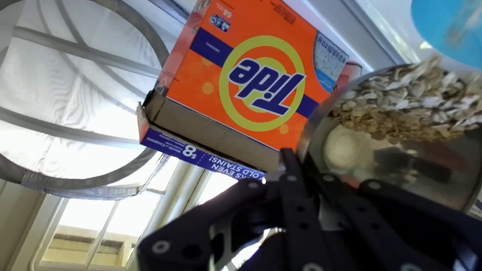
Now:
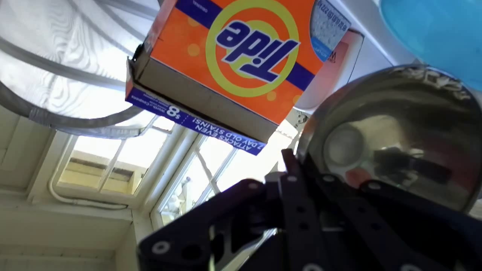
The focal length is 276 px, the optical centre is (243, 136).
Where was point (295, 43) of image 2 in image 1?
[301, 77]
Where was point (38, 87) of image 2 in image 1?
[33, 151]
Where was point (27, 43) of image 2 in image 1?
[25, 108]
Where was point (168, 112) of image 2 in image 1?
[184, 152]
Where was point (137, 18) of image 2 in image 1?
[137, 76]
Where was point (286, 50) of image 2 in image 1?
[294, 83]
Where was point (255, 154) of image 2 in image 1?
hidden
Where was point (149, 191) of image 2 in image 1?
hidden
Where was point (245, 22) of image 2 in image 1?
[254, 59]
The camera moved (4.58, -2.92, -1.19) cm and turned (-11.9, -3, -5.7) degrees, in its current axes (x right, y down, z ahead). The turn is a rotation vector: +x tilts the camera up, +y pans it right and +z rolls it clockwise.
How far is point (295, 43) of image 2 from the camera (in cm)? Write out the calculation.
Same point in image 1: (301, 77)
Lens distortion: small
With the camera's turn undone = (301, 77) rotated by (11.9, 3, 5.7) degrees = (330, 20)
Shift in x = 330 - 295 = 35 px
Pixels from centre = 330 - 243 = 87 px
Depth = (focal length * move right - pixels from centre * move ahead) / shift = (276 * 4.58 - 87 * (-1.19)) / 35 = (1264.08 - (-103.53)) / 35 = 1367.61 / 35 = 39.1 cm
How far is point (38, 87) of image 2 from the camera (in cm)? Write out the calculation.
Same point in image 1: (33, 151)
Lens distortion: small
With the camera's turn undone = (33, 151) rotated by (11.9, 3, 5.7) degrees = (54, 74)
Shift in x = 54 - 38 = 16 px
Pixels from centre = 54 - 243 = -189 px
Depth = (focal length * move right - pixels from centre * move ahead) / shift = (276 * 4.58 - (-189) * (-1.19)) / 16 = (1264.08 - 224.91) / 16 = 1039.17 / 16 = 64.9 cm
